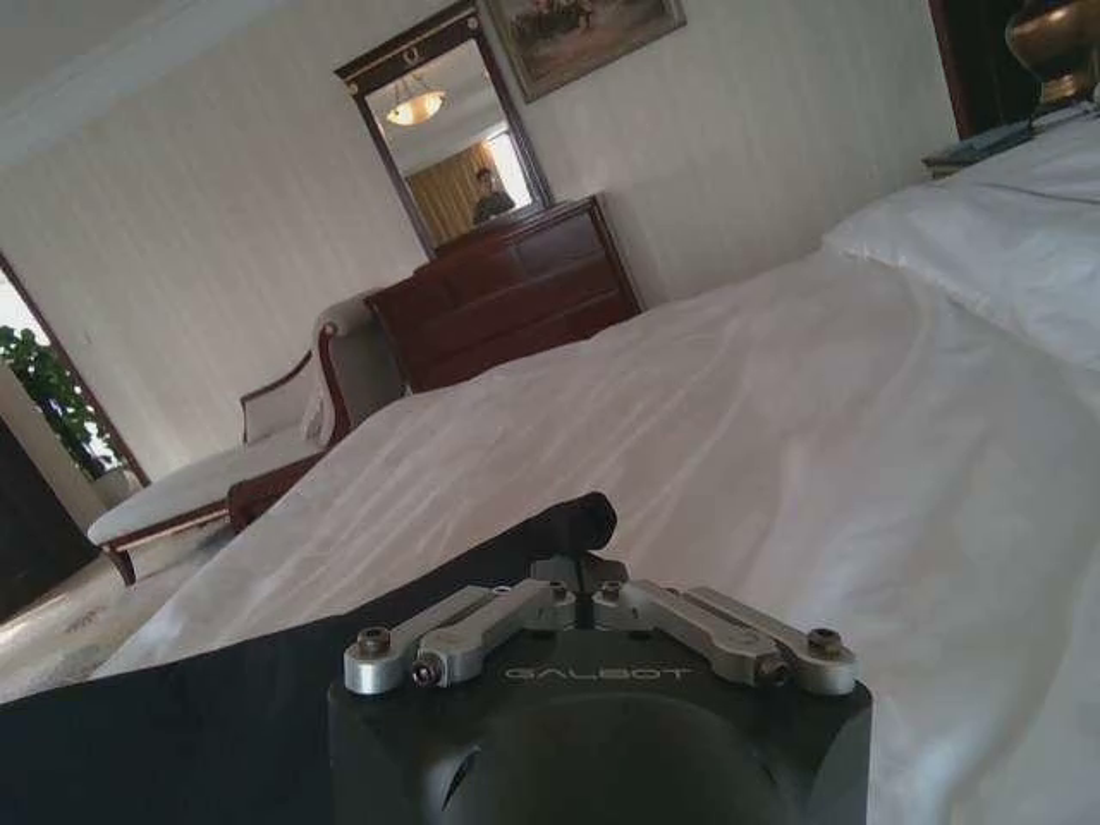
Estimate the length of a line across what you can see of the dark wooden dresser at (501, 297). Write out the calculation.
Real span ≈ 113.4 cm
Edges: (390, 341), (615, 252)
Apparent span = √((615 − 390)² + (341 − 252)²) = 242 px
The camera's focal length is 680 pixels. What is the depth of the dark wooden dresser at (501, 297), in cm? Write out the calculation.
Depth = focal length × real span ÷ apparent span = 680 × 113.4 ÷ 242 = 318.6 cm
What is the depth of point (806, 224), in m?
3.225
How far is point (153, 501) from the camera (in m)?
3.494
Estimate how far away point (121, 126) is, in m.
3.500
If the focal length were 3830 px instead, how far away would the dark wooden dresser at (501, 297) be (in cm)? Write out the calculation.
Depth = focal length × real span ÷ apparent span = 3830 × 113.4 ÷ 242 = 1794.7 cm
